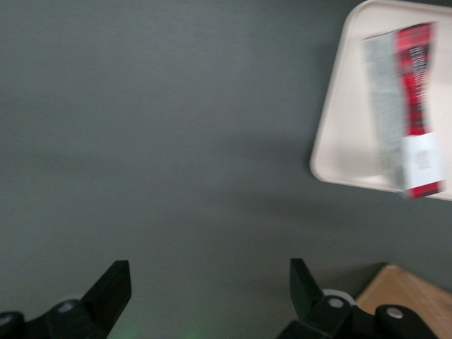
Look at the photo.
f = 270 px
Quick sanity check: is the tray @ (346,135) closer than 70 cm to the end effector tips?
Answer:
Yes.
